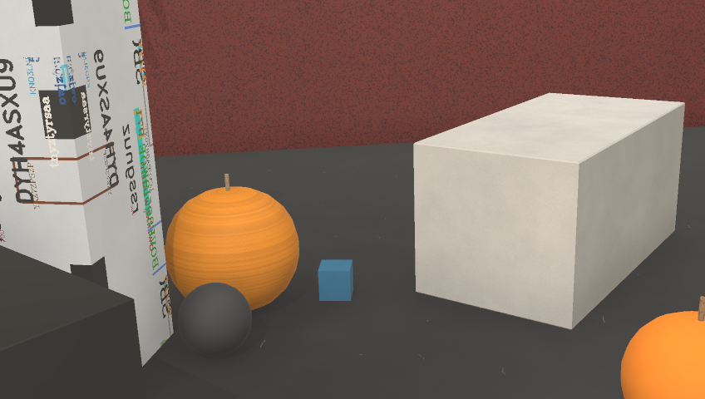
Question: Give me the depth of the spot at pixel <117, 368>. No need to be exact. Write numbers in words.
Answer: twenty-nine centimetres

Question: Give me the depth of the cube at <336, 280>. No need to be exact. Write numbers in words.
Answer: fifty-one centimetres

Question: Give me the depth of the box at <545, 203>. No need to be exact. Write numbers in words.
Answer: forty-five centimetres

